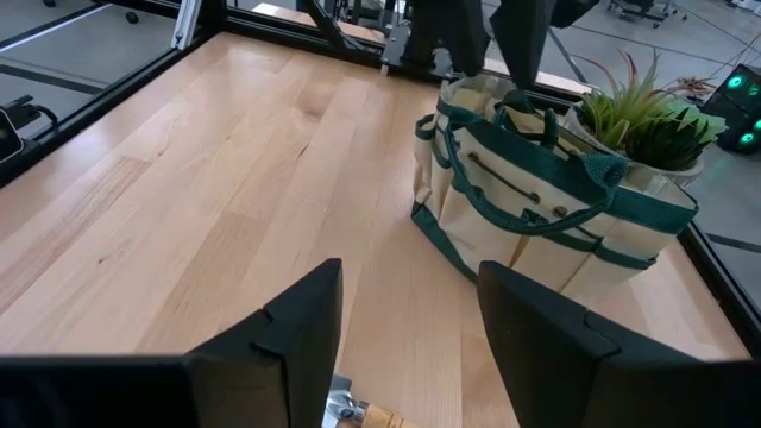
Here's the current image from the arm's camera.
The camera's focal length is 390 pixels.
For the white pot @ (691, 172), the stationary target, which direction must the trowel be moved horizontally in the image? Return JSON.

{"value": "right"}

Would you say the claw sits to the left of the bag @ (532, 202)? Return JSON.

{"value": true}

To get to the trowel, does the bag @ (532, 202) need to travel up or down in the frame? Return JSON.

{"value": "down"}

